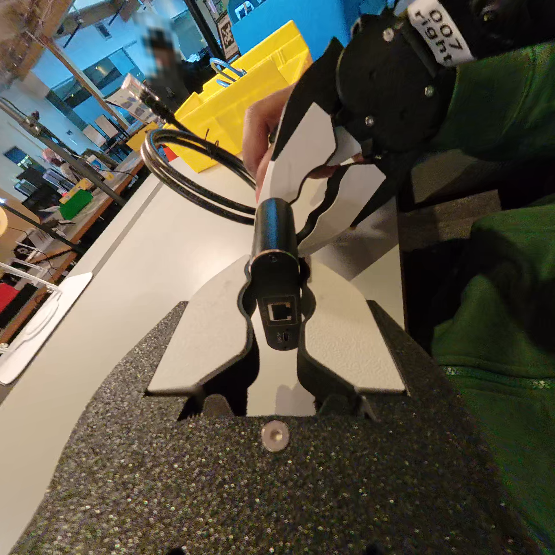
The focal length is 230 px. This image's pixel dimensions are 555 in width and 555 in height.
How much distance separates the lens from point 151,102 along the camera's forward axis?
0.161 m

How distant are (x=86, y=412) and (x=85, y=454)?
1.1 centimetres

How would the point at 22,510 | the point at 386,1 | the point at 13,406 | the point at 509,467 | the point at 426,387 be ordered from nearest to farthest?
the point at 426,387 < the point at 509,467 < the point at 22,510 < the point at 13,406 < the point at 386,1

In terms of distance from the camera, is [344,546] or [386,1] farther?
[386,1]

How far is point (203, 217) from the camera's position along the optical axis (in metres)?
0.394

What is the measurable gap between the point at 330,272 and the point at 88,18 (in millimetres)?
8255

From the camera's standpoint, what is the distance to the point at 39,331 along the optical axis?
0.451 m

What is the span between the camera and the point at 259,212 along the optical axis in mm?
125

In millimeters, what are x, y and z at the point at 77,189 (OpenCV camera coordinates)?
(-1633, -719, 1902)

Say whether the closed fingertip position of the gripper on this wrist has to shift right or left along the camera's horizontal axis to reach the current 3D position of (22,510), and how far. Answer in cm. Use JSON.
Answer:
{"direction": "left", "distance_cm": 23.7}

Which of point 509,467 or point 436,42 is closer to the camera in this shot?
point 436,42

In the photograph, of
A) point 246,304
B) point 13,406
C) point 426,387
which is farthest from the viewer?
point 13,406

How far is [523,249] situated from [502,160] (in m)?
0.093

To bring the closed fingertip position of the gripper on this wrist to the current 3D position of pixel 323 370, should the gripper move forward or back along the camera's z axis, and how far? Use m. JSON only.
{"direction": "back", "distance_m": 0.076}

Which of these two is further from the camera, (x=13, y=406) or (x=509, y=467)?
(x=13, y=406)

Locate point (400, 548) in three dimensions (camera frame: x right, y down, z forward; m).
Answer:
(0.019, 0.043, 0.037)

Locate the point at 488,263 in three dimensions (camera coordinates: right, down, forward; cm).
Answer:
(19.8, -1.3, 21.9)

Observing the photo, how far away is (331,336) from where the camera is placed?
0.078m

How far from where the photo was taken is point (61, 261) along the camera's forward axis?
1.446 metres

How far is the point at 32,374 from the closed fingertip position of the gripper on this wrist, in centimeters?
47.9

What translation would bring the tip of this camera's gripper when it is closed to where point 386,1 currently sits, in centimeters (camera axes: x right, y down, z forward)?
(32.7, -81.9, 55.6)

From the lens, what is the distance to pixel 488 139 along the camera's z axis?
0.694 feet

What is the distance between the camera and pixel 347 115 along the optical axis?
142mm

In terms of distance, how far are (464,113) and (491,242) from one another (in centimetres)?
12.1

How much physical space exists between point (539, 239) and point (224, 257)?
0.311 metres

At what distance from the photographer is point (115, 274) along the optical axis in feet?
1.455

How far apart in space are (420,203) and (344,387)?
0.334m
